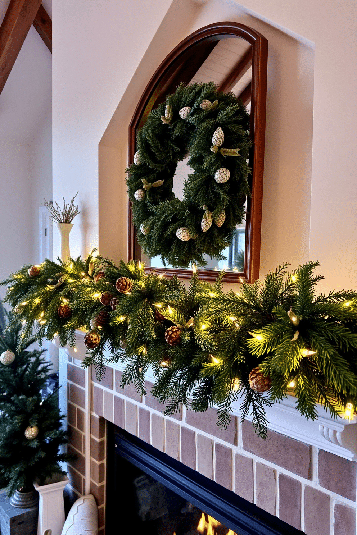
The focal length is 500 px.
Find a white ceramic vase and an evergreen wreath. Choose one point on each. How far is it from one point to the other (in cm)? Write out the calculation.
White ceramic vase: pixel (64, 239), depth ≈ 213.1 cm
Evergreen wreath: pixel (208, 178), depth ≈ 151.1 cm
Difference in the image plane ≈ 59.8 cm
Depth difference = 213.1 − 151.1 = 62.0 cm
Straight-line distance = √(difference in the image plane² + depth difference²) = √(59.8² + 62.0²) = 86.1 cm
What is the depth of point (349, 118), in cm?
127.5
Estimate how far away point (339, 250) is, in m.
1.29
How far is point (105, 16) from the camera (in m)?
2.00
